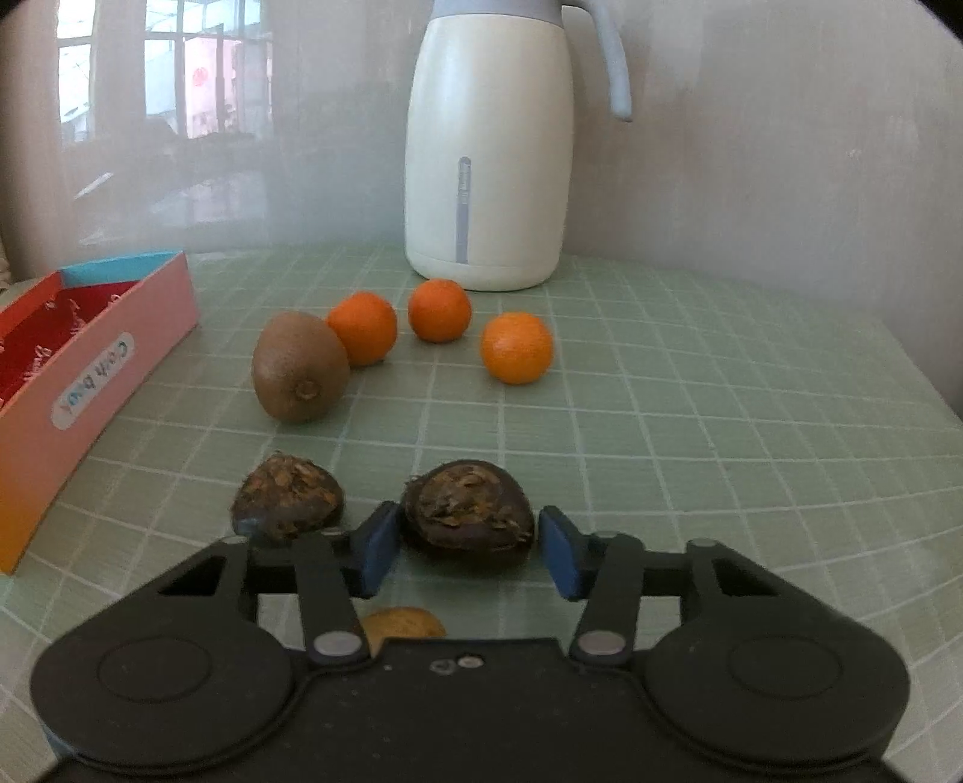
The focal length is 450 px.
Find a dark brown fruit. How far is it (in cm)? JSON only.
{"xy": [470, 509], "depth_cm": 14.5}
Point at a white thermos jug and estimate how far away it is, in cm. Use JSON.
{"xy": [489, 145], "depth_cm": 26.8}
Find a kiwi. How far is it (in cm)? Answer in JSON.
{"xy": [300, 366], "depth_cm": 18.9}
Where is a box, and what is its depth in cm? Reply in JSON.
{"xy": [91, 386], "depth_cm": 18.1}
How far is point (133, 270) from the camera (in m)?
0.268
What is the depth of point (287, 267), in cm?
37.8
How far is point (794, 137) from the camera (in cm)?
31.9
